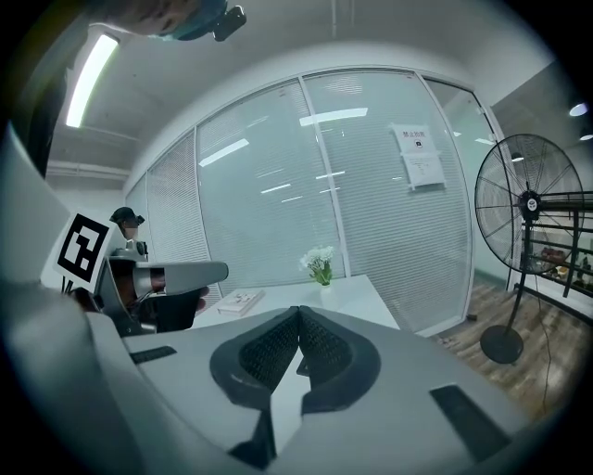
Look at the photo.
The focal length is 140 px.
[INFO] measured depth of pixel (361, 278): 810 mm.
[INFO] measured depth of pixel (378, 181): 797 mm.
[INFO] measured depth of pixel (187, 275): 126 mm.
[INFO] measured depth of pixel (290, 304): 691 mm.
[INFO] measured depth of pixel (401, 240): 803 mm.
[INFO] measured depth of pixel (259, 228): 977 mm.
